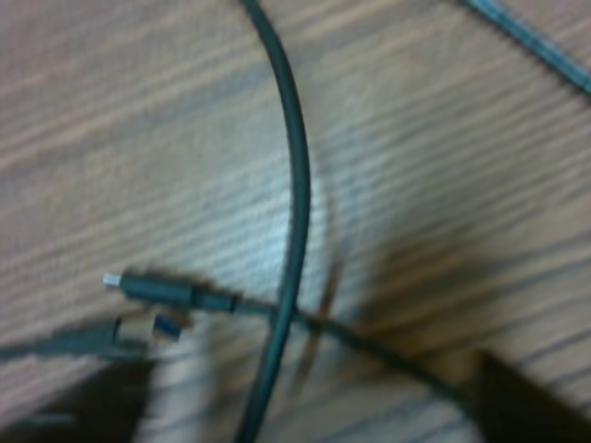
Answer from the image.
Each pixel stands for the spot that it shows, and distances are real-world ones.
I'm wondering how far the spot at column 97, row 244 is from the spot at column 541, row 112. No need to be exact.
15 cm.
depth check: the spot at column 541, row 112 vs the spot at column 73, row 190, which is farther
The spot at column 73, row 190.
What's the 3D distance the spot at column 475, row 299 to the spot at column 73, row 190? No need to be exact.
14 cm.
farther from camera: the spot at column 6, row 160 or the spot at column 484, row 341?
The spot at column 6, row 160.
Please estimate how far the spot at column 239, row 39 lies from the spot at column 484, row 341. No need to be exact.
13 cm.
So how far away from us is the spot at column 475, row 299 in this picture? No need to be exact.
12 cm.
